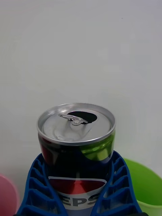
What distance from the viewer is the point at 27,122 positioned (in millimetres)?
285

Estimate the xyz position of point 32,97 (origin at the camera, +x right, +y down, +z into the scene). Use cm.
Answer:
(-10.2, -2.4, 28.4)

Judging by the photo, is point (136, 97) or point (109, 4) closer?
point (109, 4)

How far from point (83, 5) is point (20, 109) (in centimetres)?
26.2

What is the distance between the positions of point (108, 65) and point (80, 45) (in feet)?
0.267

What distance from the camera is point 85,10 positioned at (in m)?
0.289

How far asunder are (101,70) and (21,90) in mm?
188

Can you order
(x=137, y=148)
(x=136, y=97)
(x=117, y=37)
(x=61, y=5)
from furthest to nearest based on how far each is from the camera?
(x=137, y=148), (x=136, y=97), (x=117, y=37), (x=61, y=5)

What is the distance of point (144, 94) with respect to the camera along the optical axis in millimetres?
384

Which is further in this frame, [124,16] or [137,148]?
[137,148]

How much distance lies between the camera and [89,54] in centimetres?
30.6

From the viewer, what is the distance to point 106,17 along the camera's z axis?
30.4cm

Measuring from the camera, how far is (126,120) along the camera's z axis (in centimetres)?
38.5

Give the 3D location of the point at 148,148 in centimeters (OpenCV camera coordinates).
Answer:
(24.2, 13.9, 46.8)

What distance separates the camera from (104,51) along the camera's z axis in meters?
0.313

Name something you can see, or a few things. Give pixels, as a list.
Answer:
- can (76,145)

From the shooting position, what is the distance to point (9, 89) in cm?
26.8

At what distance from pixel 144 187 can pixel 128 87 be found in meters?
0.282
